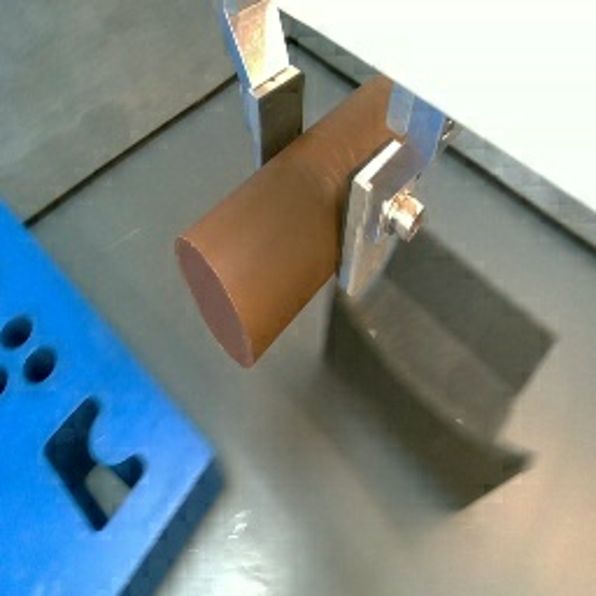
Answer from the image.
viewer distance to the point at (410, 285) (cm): 29
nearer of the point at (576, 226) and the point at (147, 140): point at (576, 226)
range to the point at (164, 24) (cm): 37
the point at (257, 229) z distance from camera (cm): 12
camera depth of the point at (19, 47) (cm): 31
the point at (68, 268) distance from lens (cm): 31
